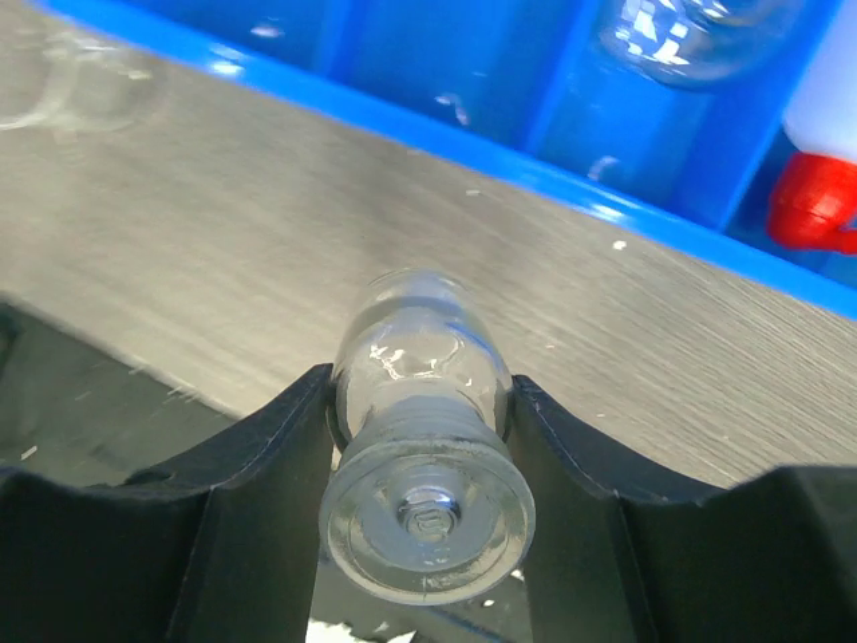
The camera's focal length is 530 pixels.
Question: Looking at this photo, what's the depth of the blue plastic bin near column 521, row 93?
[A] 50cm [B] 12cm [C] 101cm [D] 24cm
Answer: D

